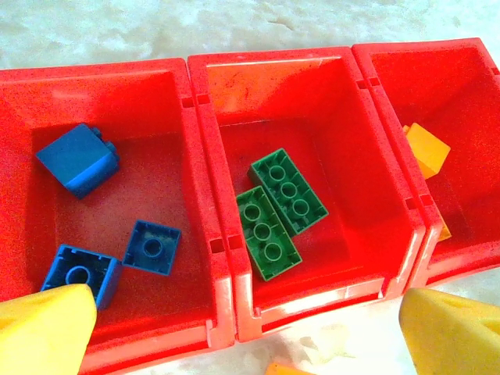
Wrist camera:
**For horizontal centring in the photo, must the blue lego at 82,160 travel left or right?
[1] left [2] right**
[2] right

**Up or down in the image: which way must the blue brick at 151,249 move to reach the blue lego at 82,160?
[1] up [2] down**
[1] up

**Determine if the blue brick at 151,249 sits right or left of the yellow brick at 430,150 in the picture.
[1] right [2] left**
[2] left

**Can you tell me whether the green brick at 271,248 is more than 3.3 inches from the gripper's fingertips in a straight line?
[1] No [2] Yes**
[2] Yes

**Does the green brick at 271,248 need to move down or up in the image so that it reaches the yellow brick at 430,150?
[1] up [2] down**
[1] up

